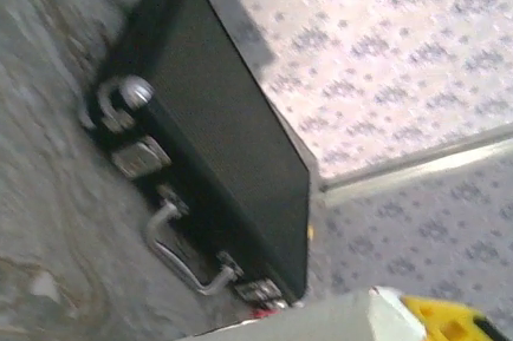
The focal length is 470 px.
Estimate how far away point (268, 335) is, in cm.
18.1
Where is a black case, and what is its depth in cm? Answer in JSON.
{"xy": [179, 111], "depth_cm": 35.3}
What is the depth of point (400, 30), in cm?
62.1
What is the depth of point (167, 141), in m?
0.345
